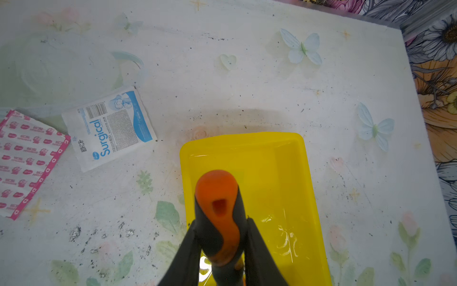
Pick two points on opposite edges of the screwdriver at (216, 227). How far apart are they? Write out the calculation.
Real size ≈ 2.3 cm
Edges: (195, 227), (247, 227)
Apparent size = 247 - 195 = 52 px
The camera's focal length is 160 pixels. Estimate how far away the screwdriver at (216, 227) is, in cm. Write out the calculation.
Distance from the camera = focal length * real size / apparent size = 160 * 2.3 / 52 = 7.1 cm
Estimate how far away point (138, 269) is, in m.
0.23
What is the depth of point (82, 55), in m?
0.27
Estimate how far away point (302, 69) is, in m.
0.36
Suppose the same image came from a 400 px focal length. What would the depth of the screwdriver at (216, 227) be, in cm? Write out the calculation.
Distance from the camera = focal length * real size / apparent size = 400 * 2.3 / 52 = 17.7 cm
